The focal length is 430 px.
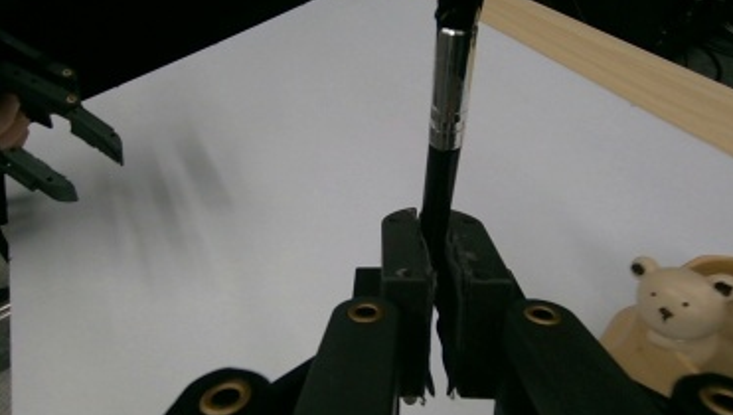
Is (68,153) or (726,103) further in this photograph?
(68,153)

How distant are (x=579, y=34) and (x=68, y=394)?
1.810 ft

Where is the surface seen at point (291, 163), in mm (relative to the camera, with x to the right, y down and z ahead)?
(-65, -39, 380)

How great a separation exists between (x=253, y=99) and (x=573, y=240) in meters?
0.337

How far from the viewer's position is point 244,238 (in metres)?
0.337

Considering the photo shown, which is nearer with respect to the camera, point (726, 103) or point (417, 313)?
point (417, 313)

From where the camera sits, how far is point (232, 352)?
27.8cm

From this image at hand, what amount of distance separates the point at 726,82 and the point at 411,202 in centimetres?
143.3

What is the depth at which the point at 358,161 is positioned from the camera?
365mm

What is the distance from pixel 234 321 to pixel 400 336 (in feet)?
0.817

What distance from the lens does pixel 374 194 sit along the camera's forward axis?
0.338 meters

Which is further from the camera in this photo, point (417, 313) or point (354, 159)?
point (354, 159)

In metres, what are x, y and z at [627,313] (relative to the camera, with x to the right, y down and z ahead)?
(0.140, 0.057, 0.222)

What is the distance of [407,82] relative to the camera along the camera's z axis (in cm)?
41.9

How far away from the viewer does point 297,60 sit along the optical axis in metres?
0.484

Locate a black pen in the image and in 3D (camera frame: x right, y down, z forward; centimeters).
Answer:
(447, 113), at (1.5, -1.7, 7.7)

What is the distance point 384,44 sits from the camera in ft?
1.537

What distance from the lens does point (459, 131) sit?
80mm
